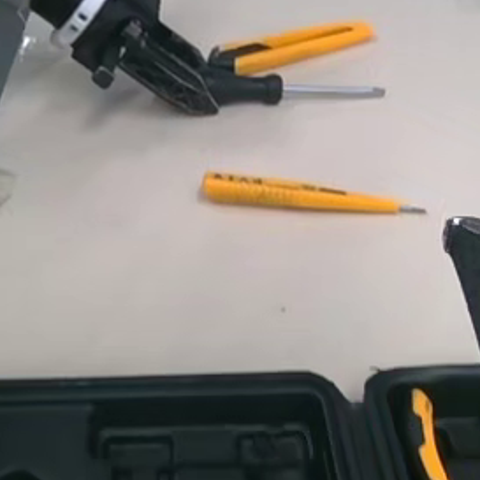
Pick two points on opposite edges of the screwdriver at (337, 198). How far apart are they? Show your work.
Actual span ≈ 12.2 cm
Endpoints: (202, 186), (421, 207)
Span in the image = sqrt((421 - 202)^2 + (207 - 186)^2) = 220 px
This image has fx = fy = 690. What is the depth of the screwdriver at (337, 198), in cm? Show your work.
Distance from the camera = focal length * actual span / span in the image = 690 * 12.2 / 220 = 38.3 cm
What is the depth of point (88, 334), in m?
0.319
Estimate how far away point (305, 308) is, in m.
0.328
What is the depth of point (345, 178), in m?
0.402
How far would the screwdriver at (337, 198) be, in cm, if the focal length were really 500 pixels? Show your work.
Distance from the camera = focal length * actual span / span in the image = 500 * 12.2 / 220 = 27.7 cm
